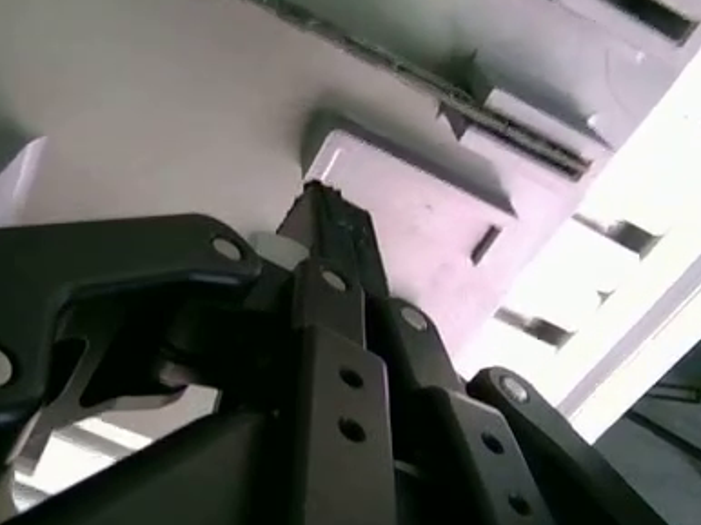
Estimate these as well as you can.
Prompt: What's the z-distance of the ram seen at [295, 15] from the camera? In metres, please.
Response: Approximately 0.161 metres.

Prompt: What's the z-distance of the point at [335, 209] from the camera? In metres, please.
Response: Approximately 0.160 metres.

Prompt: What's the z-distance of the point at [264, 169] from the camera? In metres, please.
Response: Approximately 0.197 metres.

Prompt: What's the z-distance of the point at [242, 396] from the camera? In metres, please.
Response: Approximately 0.111 metres.

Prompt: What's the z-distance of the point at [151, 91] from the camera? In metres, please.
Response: Approximately 0.185 metres.

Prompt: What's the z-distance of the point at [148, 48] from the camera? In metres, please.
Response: Approximately 0.179 metres.

